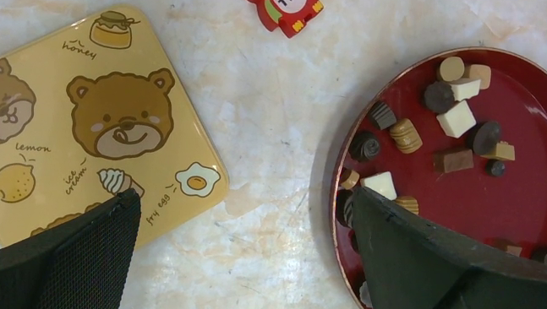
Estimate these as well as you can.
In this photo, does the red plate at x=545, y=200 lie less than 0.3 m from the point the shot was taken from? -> no
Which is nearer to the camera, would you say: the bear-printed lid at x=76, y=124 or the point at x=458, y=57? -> the bear-printed lid at x=76, y=124
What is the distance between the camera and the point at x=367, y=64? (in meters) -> About 0.354 m.
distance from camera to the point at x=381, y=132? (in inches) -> 14.1 in from the camera.
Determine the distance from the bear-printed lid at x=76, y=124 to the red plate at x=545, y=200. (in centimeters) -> ~48.3 cm
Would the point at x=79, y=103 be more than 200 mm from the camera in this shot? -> yes
